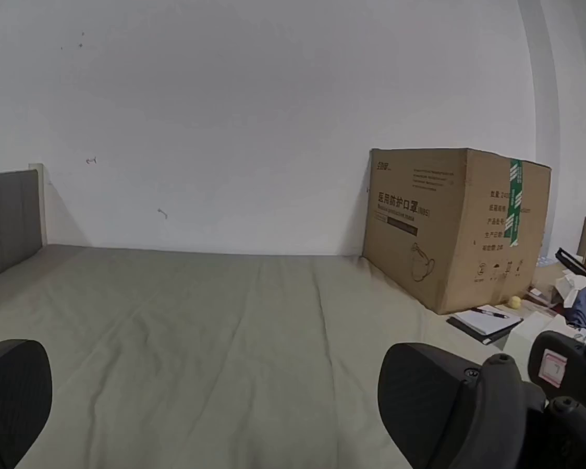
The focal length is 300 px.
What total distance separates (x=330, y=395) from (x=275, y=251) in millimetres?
874

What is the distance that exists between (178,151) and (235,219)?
38.4cm

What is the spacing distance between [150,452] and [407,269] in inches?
38.50

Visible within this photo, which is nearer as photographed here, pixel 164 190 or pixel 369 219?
pixel 164 190

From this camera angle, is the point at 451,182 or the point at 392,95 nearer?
the point at 451,182

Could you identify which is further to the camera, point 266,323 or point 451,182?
point 451,182

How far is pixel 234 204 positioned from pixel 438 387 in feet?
4.011

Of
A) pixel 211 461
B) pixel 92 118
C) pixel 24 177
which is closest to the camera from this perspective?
pixel 211 461

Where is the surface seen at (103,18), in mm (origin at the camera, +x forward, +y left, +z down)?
(880, 792, -971)

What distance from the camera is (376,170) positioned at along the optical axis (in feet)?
4.319

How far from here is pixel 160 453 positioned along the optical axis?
0.324m

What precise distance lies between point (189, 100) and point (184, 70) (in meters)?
0.139

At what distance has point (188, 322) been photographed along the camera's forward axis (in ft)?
2.266

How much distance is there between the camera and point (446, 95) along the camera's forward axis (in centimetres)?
139.4

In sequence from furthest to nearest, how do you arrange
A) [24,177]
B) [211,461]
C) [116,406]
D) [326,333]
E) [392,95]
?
[392,95] > [24,177] > [326,333] > [116,406] > [211,461]

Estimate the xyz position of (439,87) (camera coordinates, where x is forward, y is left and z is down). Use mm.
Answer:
(1373, -836, -740)

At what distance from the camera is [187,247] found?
123.8cm

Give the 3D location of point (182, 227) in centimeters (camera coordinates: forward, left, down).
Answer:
(121.1, 47.1, -2.7)

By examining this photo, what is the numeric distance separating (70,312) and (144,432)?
44.0 centimetres

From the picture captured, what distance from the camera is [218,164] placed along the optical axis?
1.186 m

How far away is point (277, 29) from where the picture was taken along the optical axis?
110.5 cm

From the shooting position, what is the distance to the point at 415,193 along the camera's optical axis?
1.033 metres

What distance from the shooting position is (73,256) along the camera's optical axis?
3.164 ft
